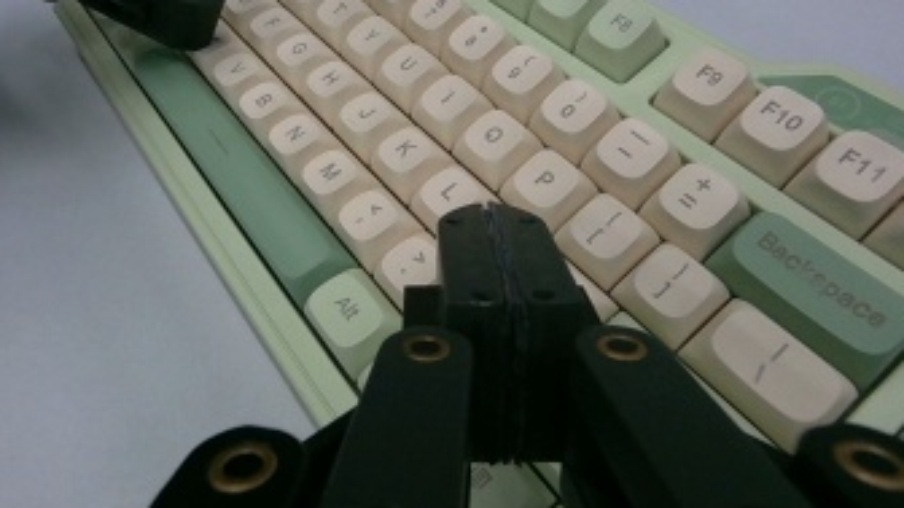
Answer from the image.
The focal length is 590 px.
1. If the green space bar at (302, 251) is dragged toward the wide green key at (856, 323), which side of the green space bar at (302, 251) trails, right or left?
left
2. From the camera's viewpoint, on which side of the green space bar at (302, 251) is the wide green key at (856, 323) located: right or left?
right
